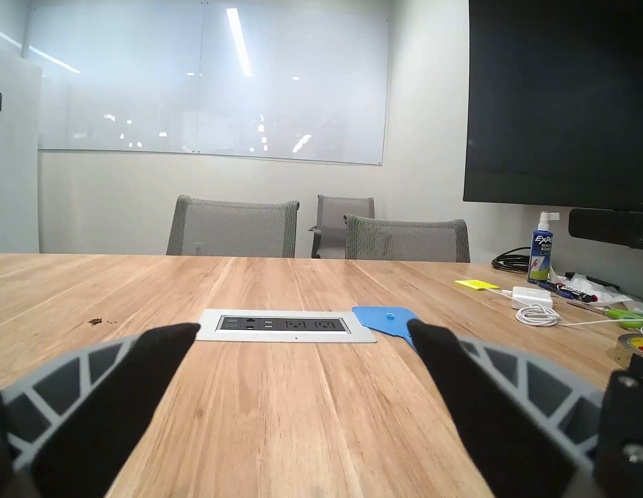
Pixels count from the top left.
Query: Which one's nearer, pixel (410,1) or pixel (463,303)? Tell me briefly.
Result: Between pixel (463,303) and pixel (410,1), the nearer to the camera turns out to be pixel (463,303).
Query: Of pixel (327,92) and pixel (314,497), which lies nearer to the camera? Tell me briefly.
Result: Of pixel (314,497) and pixel (327,92), the one nearer the lens is pixel (314,497).
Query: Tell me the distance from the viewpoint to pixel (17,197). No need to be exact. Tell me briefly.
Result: Pixel (17,197) is at a depth of 2.1 m.
